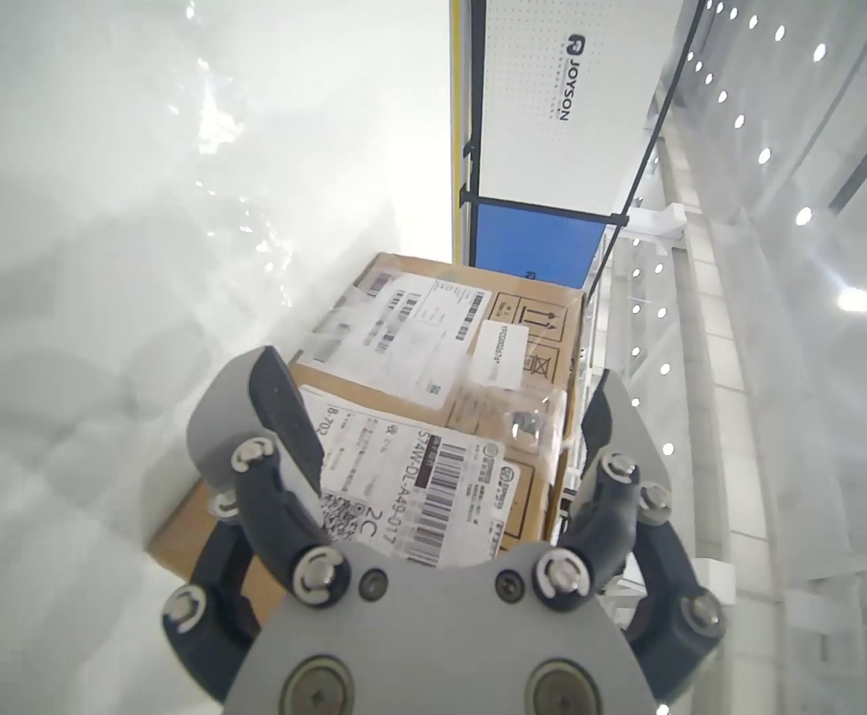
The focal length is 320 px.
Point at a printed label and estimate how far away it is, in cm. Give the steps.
Pixel: (501, 346)
Opposite edges: (475, 350), (524, 358)
Apparent size = sqrt((524 - 475)^2 + (358 - 350)^2) = 50 px
True size ≈ 3.1 cm
Depth = focal length * true size / apparent size = 320 * 3.1 / 50 = 19.8 cm
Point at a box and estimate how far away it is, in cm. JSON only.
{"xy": [546, 311], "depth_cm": 22.8}
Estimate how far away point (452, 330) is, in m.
0.216
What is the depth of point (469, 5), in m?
1.595
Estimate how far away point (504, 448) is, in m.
0.166
